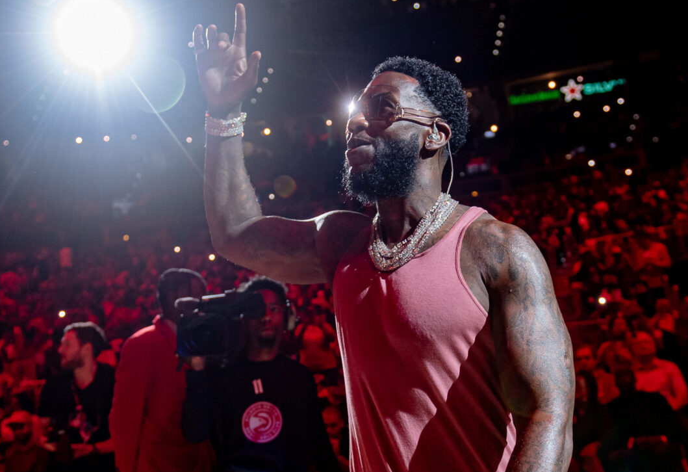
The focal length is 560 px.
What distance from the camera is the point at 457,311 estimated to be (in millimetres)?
1312

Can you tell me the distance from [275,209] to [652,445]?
29.6ft

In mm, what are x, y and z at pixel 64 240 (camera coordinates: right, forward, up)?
(-6017, 12244, -106)

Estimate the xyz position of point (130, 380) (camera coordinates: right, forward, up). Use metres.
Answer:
(-1.19, 3.17, -0.81)

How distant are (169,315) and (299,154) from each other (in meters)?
9.99

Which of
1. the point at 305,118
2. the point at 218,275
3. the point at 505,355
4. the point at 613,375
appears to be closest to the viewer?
the point at 505,355

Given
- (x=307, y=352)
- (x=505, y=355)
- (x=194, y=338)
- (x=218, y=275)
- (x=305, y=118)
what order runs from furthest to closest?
(x=305, y=118), (x=218, y=275), (x=307, y=352), (x=194, y=338), (x=505, y=355)

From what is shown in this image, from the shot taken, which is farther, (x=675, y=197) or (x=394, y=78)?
(x=675, y=197)

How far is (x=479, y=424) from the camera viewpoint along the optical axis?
1.33 meters

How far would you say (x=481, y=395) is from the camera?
134cm

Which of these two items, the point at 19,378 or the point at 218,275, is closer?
the point at 19,378

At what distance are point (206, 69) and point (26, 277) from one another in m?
9.77

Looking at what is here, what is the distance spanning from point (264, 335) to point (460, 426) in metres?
2.04

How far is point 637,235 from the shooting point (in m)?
8.78

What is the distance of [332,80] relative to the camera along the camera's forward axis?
1472cm

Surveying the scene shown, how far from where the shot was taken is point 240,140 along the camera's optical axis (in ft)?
6.26

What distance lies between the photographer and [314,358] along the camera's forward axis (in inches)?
199

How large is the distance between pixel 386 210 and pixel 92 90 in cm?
1153

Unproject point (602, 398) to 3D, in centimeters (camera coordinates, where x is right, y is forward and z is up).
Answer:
(187, 404, -117)

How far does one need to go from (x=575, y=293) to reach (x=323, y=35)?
9.88 metres

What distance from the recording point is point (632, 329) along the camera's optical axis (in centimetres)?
479

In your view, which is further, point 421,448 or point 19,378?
point 19,378

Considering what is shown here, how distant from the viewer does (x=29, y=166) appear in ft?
43.0
